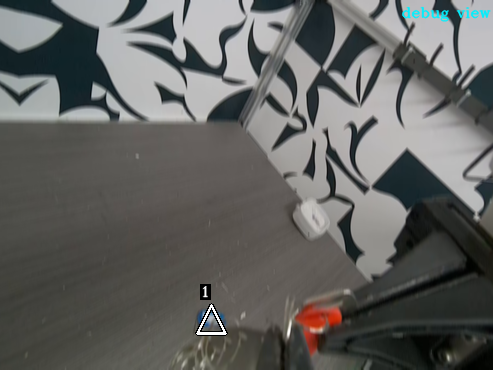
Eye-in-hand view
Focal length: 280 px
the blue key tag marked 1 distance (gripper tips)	15.8 inches.
